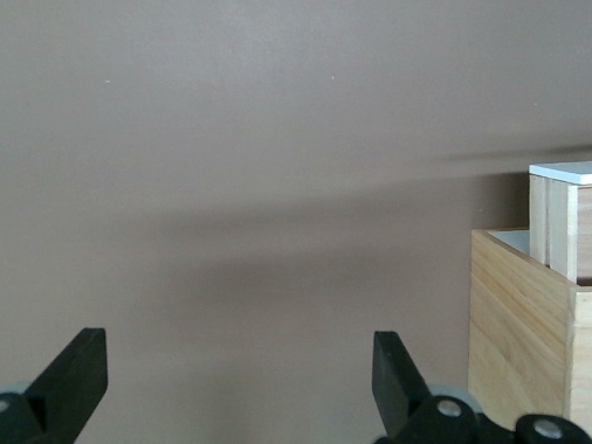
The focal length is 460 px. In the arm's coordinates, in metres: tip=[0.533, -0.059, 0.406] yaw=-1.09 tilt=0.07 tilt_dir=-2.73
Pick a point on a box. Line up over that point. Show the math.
Box: at (553, 339)
Where the gripper would land: (264, 165)
Error right in the image ≈ 0.267 m
Error up in the image ≈ -0.139 m
Image right, in the arm's axes = (cos(yaw), sin(yaw)) = (cos(-1.09), sin(-1.09)) = (0.462, -0.887)
Image up, in the arm's axes = (-sin(yaw), cos(yaw)) = (0.887, 0.462)
Move = error right × image right + error up × image up = 0.267 × (0.462, -0.887) + (-0.139) × (0.887, 0.462) = (0.000, -0.301) m
Goal = tip + move = (0.533, -0.059) + (0.000, -0.301) = (0.533, -0.360) m
Length of the move = √(0.000² + (-0.301)²) = 0.301 m
Lined up already (within 0.02 m)? 0.301 ≥ 0.02, so no
